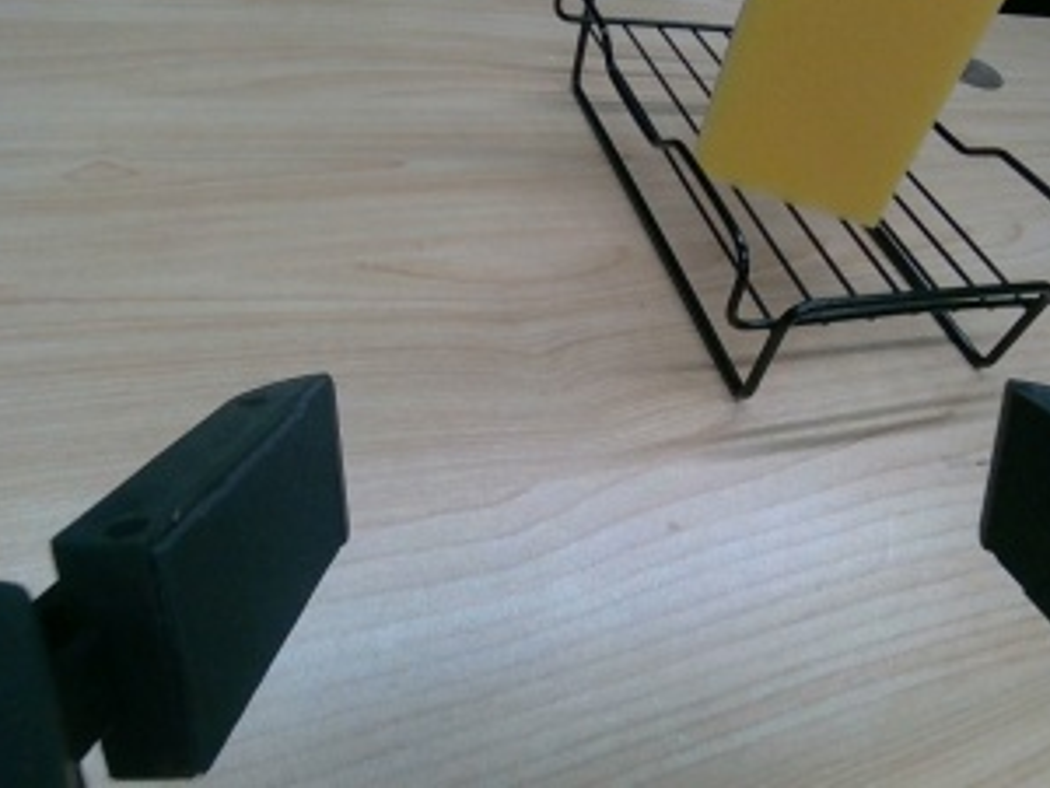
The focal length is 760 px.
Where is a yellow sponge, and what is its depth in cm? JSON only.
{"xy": [862, 26], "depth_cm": 22.3}
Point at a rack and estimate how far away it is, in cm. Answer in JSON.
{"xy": [820, 271], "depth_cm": 30.9}
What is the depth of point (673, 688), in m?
0.18
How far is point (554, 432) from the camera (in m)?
0.23
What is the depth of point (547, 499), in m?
0.21
